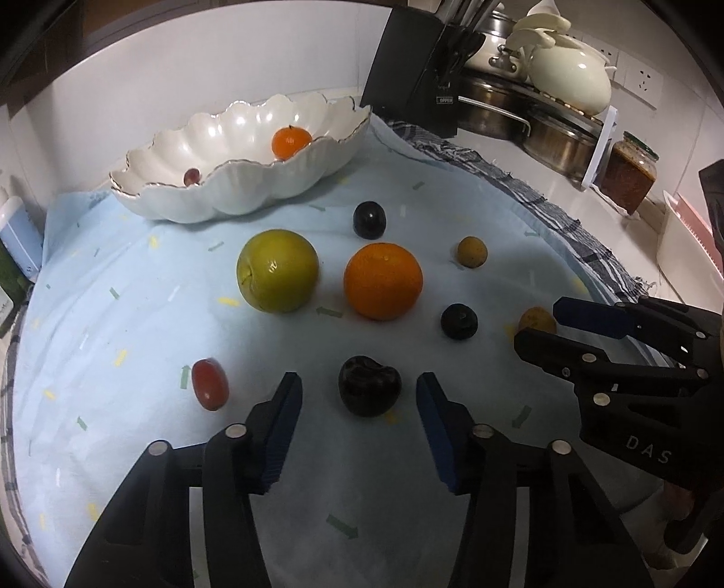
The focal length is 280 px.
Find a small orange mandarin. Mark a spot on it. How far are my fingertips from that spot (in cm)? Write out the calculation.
Where the fingertips would meet: pixel (358, 380), depth ≈ 13.1 cm
Small orange mandarin: pixel (383, 276), depth ≈ 14.4 cm
Forward = object depth − fingertip depth = 14.4 − 13.1 = 1.3 cm
Right of the fingertips ≈ 1.3 cm
Down from the fingertips ≈ -5.1 cm
Total distance = √(forward² + right² + down²) = √(1.3² + 1.3² + (-5.1)²) = 5.4 cm
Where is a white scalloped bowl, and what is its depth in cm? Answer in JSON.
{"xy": [227, 145], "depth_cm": 30.9}
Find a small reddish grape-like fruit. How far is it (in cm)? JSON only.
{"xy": [209, 382], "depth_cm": 12.6}
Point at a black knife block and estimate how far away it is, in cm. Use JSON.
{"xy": [413, 82], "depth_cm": 30.5}
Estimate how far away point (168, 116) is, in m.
0.258
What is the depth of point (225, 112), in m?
0.298
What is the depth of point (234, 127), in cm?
30.8
